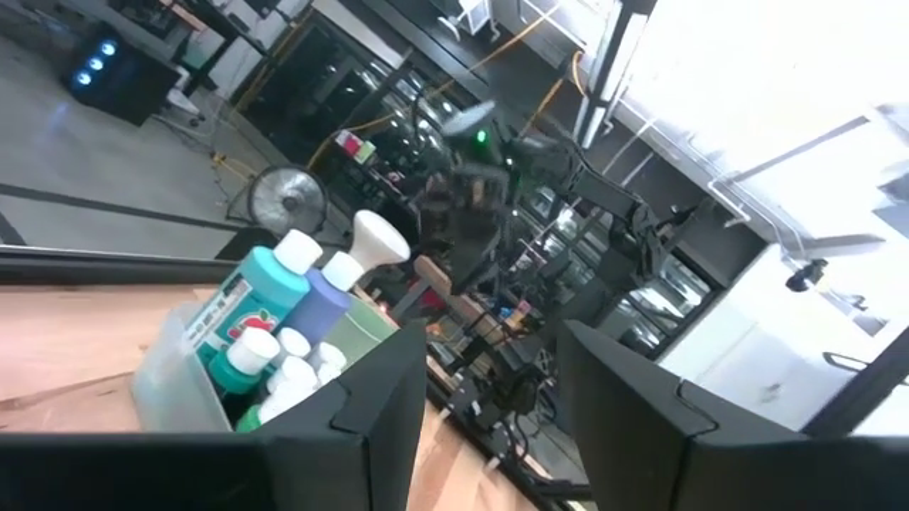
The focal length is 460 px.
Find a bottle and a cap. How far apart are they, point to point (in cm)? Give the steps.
Bottle: at (260, 293), depth ≈ 31.8 cm
Cap: at (298, 250), depth ≈ 33.1 cm
Offset in the image plane ≈ 3.7 cm
Depth offset = 33.1 − 31.8 = 1.3 cm
Total distance = √(offset in the image plane² + depth offset²) = √(3.7² + 1.3²) = 3.9 cm
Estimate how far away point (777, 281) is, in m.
3.91
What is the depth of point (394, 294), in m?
2.77
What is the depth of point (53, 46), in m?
3.08
